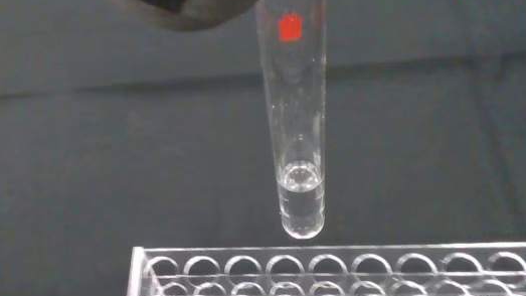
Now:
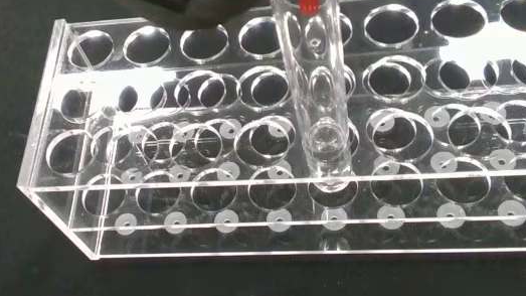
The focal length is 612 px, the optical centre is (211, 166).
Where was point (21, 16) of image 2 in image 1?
[82, 206]
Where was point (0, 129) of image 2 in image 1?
out of view
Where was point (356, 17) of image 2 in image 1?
[348, 260]
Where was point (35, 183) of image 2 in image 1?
out of view
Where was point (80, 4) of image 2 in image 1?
[129, 199]
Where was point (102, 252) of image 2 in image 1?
out of view
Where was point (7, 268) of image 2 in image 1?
out of view
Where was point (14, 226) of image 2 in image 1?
out of view
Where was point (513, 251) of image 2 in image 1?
out of view
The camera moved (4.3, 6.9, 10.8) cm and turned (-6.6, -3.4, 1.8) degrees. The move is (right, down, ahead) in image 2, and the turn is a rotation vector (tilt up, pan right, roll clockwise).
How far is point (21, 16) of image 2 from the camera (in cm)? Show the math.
Match in image 1: (82, 206)
Lens distortion: small
Corrected for the turn = (82, 206) rotated by (6.6, 3.4, -1.8) degrees = (120, 139)
Parallax in y = 139 - 16 = 123 px
Pixels from centre = 139 - 166 = -27 px
Depth = (focal length * move down - pixels from centre * move ahead) / parallax = (612 * 6.9 - (-27) * 10.8) / 123 = (4222.8 - (-291.6)) / 123 = 4514.4 / 123 = 36.7 cm
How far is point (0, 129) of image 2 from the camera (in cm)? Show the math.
Match in image 1: out of view, so can't triangulate
Depth ≈ 33.5 cm
